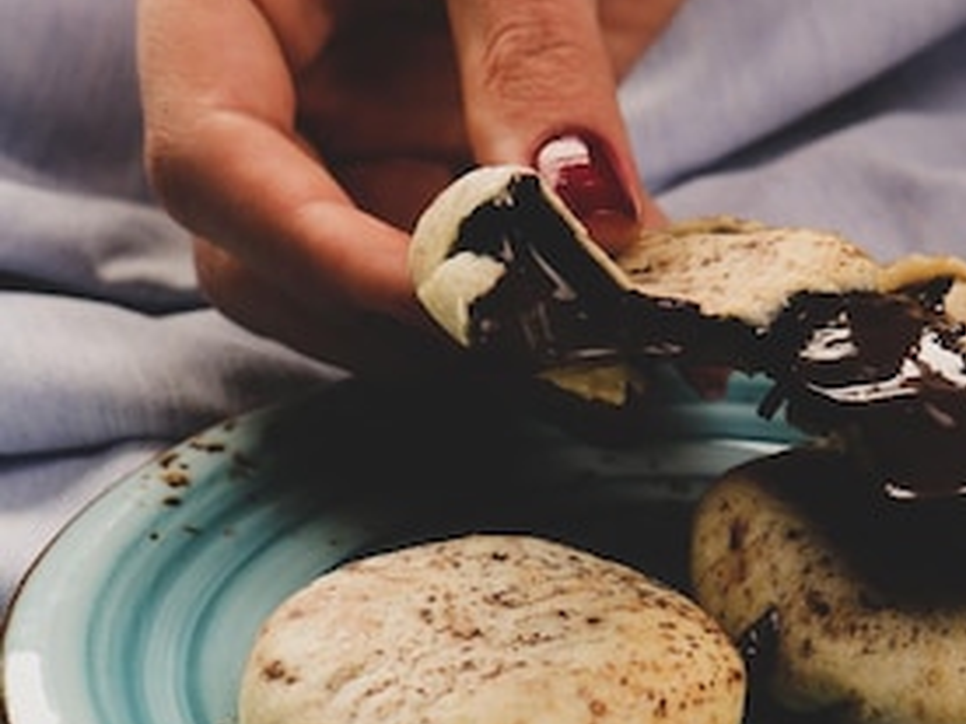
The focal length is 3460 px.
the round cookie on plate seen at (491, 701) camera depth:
46.5 centimetres
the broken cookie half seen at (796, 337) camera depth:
49.3 centimetres
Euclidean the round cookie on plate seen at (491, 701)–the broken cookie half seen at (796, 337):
7.0 centimetres
